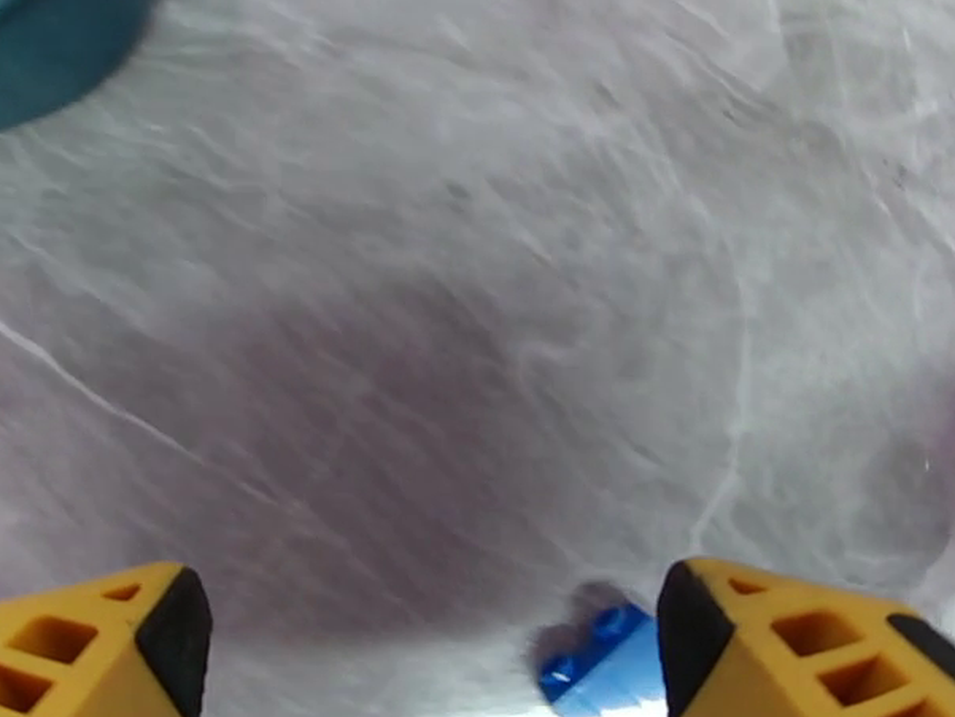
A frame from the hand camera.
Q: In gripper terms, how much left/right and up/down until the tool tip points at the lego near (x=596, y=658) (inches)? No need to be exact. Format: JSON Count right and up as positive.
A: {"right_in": 1, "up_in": -2}
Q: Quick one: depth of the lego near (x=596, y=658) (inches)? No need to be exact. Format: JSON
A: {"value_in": 5}
